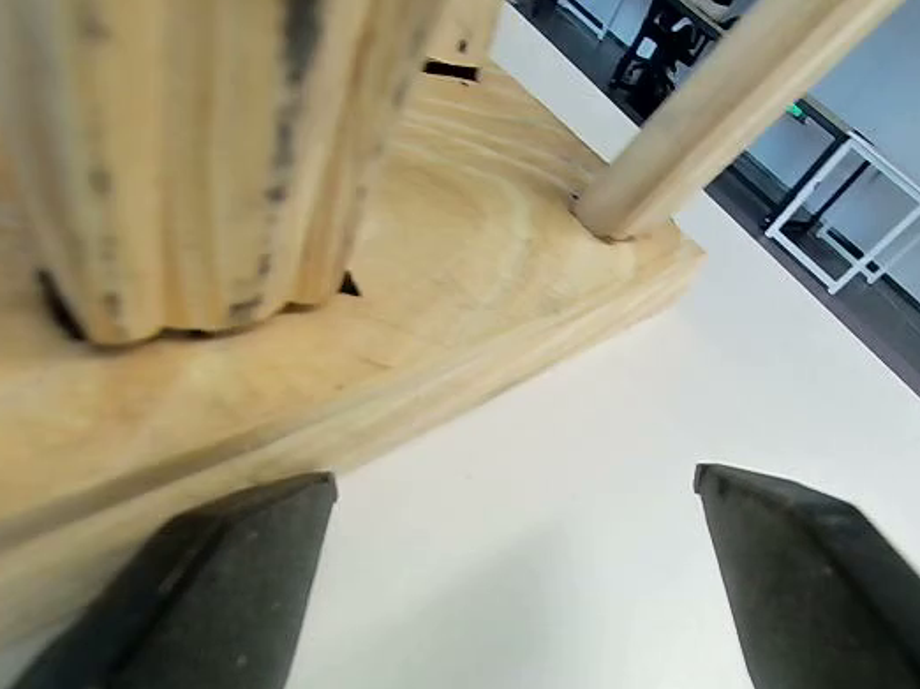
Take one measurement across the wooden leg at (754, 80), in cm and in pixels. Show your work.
Real size ≈ 2.7 cm
Edge pixels: (720, 43), (781, 109)
Apparent size = √((781 − 720)² + (109 − 43)²) = 90 px
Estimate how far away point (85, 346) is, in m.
0.083
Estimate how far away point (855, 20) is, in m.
0.143
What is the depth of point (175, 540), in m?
0.064
